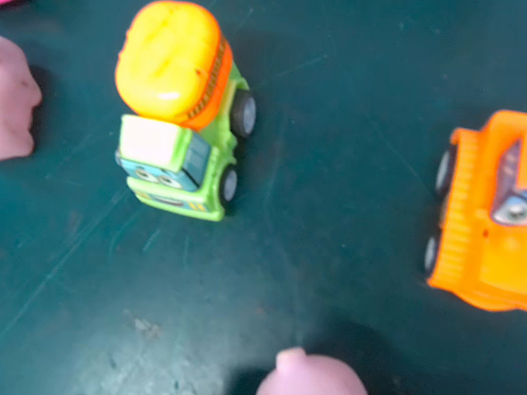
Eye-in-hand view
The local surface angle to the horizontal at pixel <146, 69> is 3 deg.
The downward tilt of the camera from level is 70 deg.
